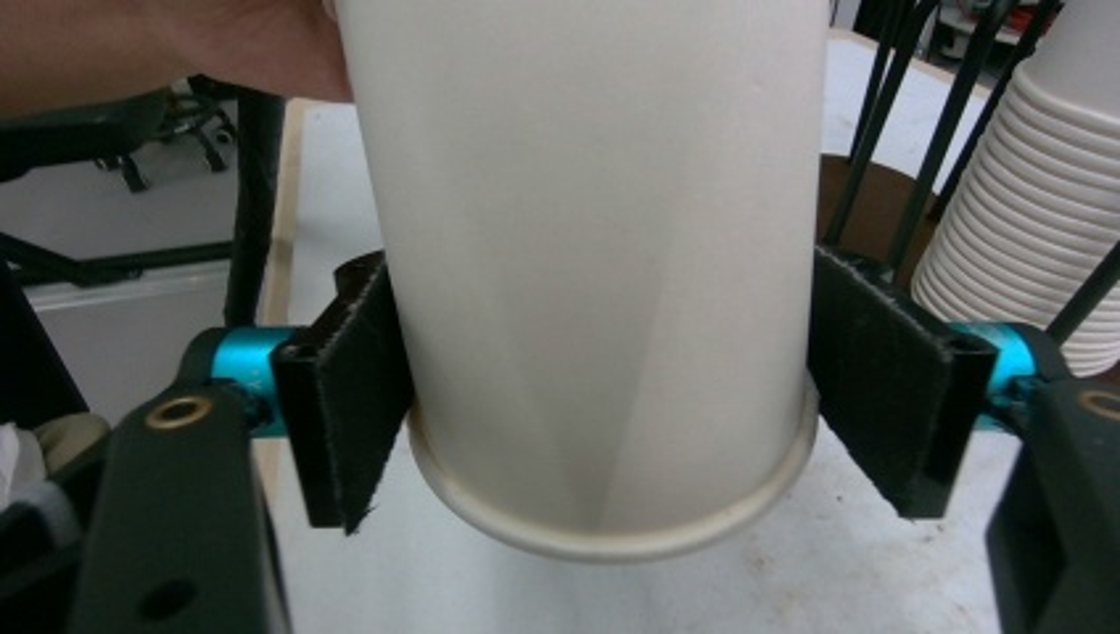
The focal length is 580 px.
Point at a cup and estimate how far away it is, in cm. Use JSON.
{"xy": [595, 239], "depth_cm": 6.8}
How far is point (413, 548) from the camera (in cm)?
18.2
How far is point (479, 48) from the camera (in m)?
0.061
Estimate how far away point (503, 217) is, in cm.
6.9
